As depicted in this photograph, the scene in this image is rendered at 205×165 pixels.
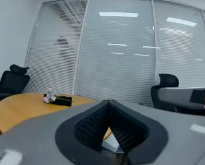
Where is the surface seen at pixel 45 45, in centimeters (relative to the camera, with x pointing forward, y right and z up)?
(140.1, -101.0, 58.9)

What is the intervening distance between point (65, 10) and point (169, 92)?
1.926 meters

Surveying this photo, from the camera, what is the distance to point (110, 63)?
125.2cm

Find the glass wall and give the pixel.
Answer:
(121, 32)

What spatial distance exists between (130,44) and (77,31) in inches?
33.78

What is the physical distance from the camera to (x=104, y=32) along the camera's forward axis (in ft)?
4.026

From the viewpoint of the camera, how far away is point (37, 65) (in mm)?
1449

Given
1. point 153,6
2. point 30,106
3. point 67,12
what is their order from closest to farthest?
point 30,106
point 153,6
point 67,12

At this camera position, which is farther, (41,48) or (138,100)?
(41,48)

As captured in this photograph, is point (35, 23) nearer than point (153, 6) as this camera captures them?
No

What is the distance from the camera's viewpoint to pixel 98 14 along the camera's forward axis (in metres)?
1.211

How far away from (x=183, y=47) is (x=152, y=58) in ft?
1.924

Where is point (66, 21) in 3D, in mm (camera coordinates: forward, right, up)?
(1311, -647, 1013)

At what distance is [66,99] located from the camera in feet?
3.452

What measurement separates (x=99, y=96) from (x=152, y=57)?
3.003ft

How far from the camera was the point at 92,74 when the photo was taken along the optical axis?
130.2 cm

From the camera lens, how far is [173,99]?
116 mm

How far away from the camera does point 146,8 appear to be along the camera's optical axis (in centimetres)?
108.1
